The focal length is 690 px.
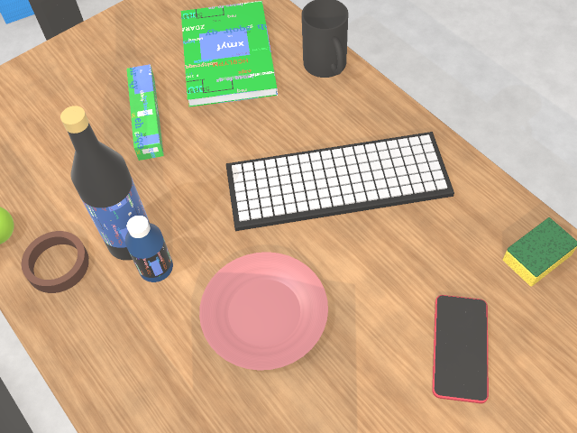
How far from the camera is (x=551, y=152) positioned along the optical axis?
84.18 inches

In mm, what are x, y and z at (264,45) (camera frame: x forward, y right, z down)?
(1295, -45, -323)

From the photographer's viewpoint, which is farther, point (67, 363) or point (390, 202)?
point (390, 202)

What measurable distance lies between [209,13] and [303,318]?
0.671 m

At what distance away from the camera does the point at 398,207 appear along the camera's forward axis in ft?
3.642

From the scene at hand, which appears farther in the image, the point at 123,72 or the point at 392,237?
the point at 123,72

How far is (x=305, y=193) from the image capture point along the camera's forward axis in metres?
1.116

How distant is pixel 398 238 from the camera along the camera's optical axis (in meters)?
1.078

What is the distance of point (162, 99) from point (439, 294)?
61.1cm

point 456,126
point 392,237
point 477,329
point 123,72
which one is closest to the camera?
point 477,329

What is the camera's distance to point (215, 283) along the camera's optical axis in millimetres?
1033

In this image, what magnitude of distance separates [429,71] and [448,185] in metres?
1.331

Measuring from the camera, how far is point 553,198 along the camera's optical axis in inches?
80.63

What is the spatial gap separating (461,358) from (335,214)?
0.977 ft

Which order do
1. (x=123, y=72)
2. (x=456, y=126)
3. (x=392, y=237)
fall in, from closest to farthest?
(x=392, y=237)
(x=123, y=72)
(x=456, y=126)

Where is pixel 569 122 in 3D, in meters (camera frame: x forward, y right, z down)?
(2.201, 0.901, -0.302)

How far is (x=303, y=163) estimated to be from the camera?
3.755 feet

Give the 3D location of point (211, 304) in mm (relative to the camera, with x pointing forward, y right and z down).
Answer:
(1017, -114, 130)

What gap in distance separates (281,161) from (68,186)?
363 millimetres

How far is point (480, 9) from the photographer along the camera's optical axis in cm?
250.1

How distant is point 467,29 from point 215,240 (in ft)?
5.599

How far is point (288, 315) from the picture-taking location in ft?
3.319

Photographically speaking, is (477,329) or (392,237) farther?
(392,237)
